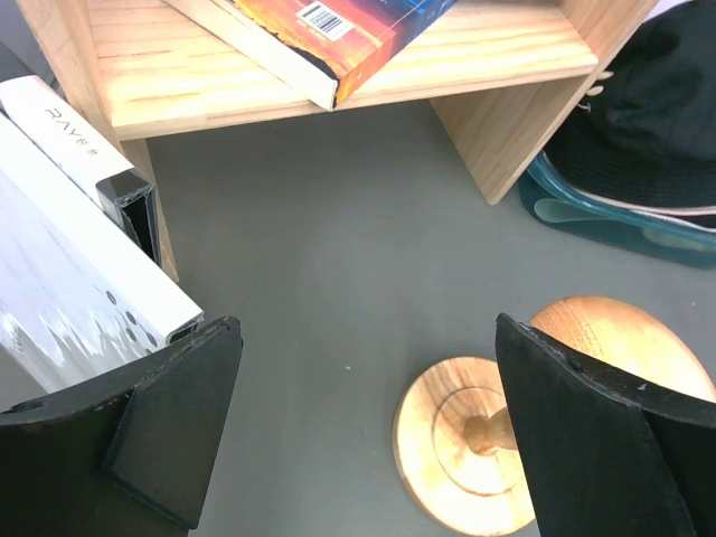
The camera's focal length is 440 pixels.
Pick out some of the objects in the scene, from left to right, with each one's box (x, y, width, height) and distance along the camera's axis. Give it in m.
- book: [0, 113, 204, 279]; 0.232 m
- book: [0, 43, 161, 222]; 0.207 m
- wooden stand: [16, 0, 640, 204]; 0.332 m
- wooden shelf: [87, 0, 510, 140]; 0.266 m
- book: [164, 0, 291, 110]; 0.264 m
- wooden stand: [394, 296, 322, 240]; 0.383 m
- teal plastic bin: [518, 152, 198, 116]; 0.516 m
- black hat: [545, 0, 171, 210]; 0.396 m

